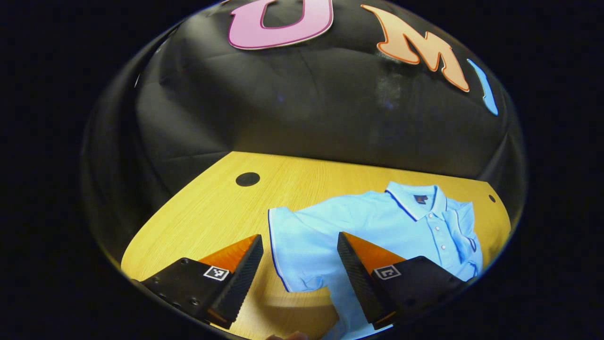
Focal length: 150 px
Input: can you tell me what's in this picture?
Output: a light blue polo shirt lies on a wooden table in front of a black backdrop with colorful letters on it, with two gripper fingers in the foreground.
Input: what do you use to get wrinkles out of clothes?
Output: an iron or a steamer
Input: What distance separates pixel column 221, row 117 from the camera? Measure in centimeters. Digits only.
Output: 32.6
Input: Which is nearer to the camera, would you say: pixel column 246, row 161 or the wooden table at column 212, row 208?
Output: wooden table at column 212, row 208
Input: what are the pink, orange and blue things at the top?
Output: they're big colorful letters on the black backdrop.
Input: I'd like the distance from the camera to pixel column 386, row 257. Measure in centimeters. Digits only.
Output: 8.5
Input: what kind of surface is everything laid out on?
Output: a light wooden tabletop
